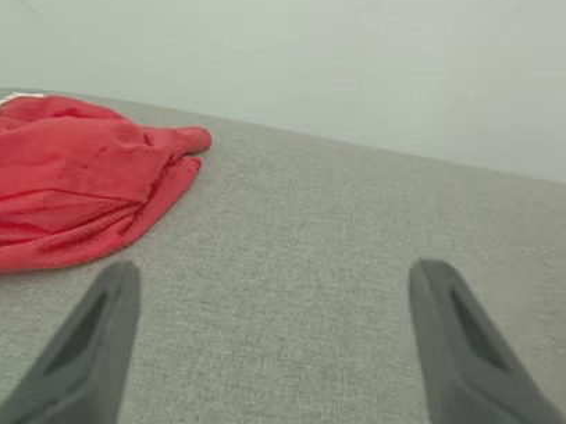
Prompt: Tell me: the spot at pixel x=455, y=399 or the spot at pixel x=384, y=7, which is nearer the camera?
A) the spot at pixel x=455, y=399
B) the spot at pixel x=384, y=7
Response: A)

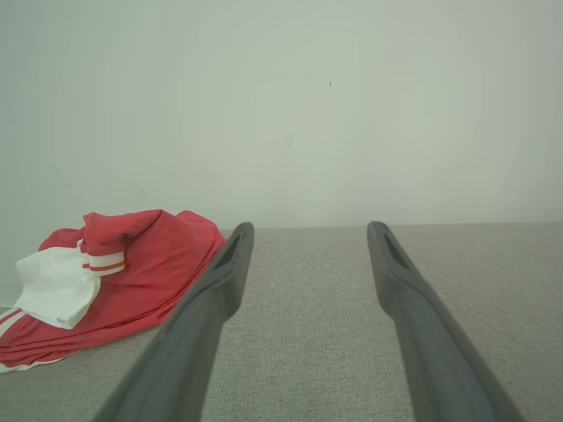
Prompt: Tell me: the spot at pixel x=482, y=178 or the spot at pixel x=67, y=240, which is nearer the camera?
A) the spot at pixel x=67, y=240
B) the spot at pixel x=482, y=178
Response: A)

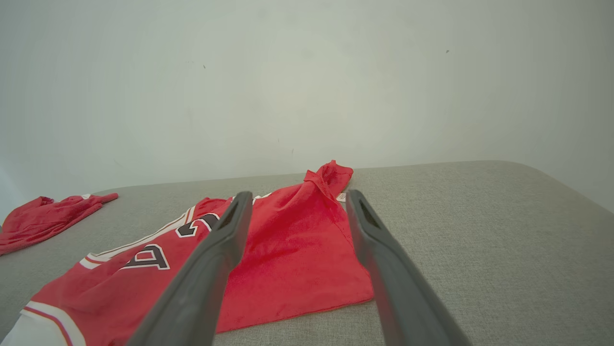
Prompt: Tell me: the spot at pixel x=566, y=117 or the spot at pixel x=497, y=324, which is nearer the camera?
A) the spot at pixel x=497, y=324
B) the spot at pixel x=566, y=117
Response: A)

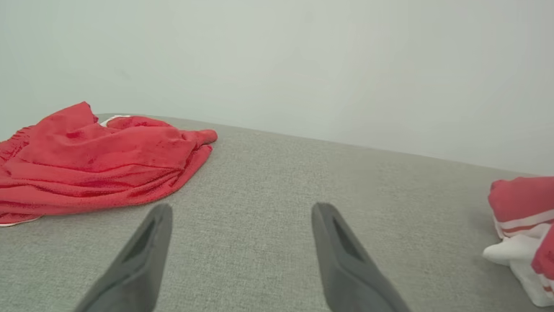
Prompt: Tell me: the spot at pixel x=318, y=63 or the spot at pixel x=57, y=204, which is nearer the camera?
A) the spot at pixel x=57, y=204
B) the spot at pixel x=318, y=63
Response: A)

